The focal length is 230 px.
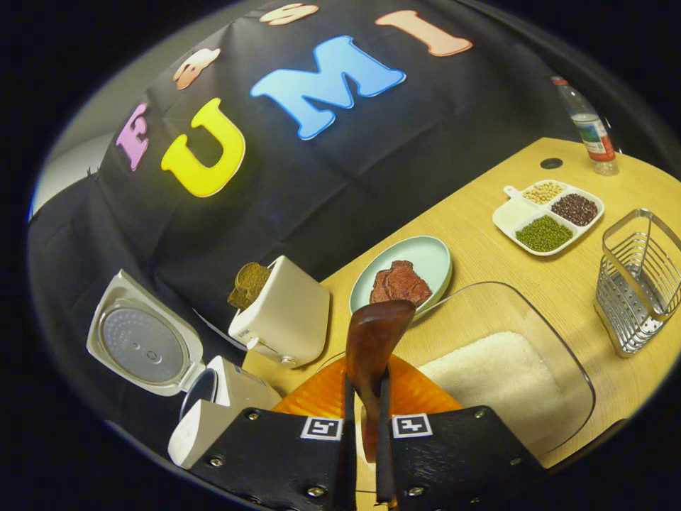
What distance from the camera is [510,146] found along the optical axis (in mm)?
435

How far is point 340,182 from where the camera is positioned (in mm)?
595

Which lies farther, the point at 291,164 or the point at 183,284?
the point at 183,284

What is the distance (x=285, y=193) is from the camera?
635 millimetres

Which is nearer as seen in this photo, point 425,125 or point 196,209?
point 425,125

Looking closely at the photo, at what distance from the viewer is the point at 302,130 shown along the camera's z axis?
0.527 metres

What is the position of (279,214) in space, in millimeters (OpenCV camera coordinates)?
(-191, -142, 675)

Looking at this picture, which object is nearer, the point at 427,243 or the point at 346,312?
the point at 427,243

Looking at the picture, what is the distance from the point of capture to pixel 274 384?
0.446m

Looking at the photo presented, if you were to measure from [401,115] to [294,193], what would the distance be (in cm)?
38.9

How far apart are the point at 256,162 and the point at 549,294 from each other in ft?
2.431

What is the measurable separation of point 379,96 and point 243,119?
1.297ft

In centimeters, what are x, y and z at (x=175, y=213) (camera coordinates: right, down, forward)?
(-64.4, -18.1, 69.5)

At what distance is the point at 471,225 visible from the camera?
1.310 ft

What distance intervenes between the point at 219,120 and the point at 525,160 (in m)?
0.886

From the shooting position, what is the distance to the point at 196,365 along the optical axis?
353 mm

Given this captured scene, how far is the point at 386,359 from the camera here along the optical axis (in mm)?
94

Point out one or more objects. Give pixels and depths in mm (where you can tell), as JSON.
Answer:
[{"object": "white toaster", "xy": [284, 312], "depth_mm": 398}, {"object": "wooden table", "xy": [476, 234], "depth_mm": 369}, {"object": "wire chopstick holder", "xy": [646, 280]}, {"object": "wooden spoon", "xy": [373, 341], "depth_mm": 86}, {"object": "white rice cooker", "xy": [213, 408]}, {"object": "clear glass dish", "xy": [568, 369]}]
